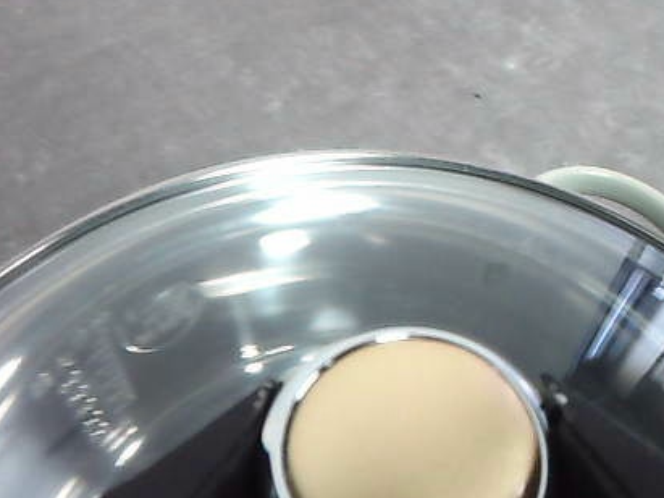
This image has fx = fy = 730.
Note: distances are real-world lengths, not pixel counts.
point-to-point distance point (78, 212)–point (582, 327):
0.283 m
farther from viewpoint point (582, 327) vs point (493, 353):
point (582, 327)
straight-line distance point (333, 80) to point (314, 259):
0.277 m
estimated depth of point (319, 101):
0.447 m
closest between point (333, 80) and point (314, 259):
point (314, 259)
point (78, 212) camera range:
0.391 m
